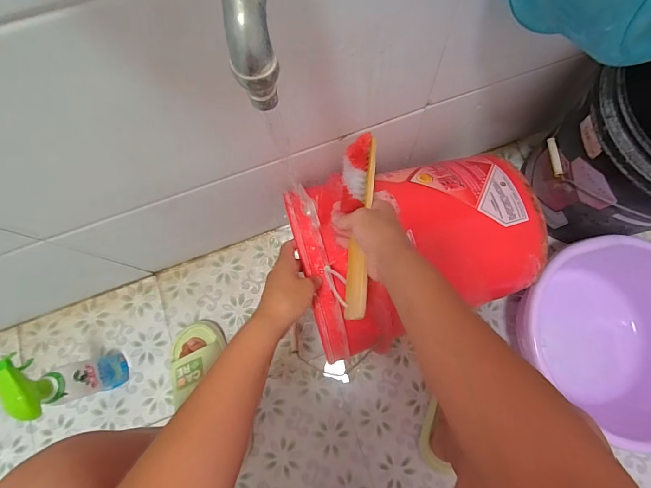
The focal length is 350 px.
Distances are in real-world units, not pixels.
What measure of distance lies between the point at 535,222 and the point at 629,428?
515 mm

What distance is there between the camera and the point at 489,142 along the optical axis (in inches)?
31.92

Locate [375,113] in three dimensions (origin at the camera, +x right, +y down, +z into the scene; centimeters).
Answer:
(7.6, -19.7, 51.9)

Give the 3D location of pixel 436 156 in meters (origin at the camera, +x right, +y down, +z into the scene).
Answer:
(0.249, -0.196, 0.760)

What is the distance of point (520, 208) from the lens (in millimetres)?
527

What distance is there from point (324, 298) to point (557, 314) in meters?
0.571

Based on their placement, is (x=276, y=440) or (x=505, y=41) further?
(x=276, y=440)

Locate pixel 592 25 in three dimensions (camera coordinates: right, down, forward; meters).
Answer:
(0.229, -0.187, 0.274)

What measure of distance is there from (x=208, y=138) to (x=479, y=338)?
377 millimetres

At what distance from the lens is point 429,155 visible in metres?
0.740

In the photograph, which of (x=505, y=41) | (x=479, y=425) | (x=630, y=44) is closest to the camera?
(x=479, y=425)

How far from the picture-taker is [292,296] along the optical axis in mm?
400

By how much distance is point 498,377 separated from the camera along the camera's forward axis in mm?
248

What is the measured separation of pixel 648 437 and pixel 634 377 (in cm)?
10.8

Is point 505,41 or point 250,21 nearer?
point 250,21

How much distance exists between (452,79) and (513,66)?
113mm

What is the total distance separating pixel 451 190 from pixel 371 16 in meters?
0.285

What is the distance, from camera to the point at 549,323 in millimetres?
738

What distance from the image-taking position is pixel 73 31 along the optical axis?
272 millimetres

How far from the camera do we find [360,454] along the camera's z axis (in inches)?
28.63

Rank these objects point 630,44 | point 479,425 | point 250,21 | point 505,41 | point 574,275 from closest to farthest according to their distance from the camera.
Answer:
point 250,21 < point 479,425 < point 630,44 < point 505,41 < point 574,275

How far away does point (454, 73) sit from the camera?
0.491 meters
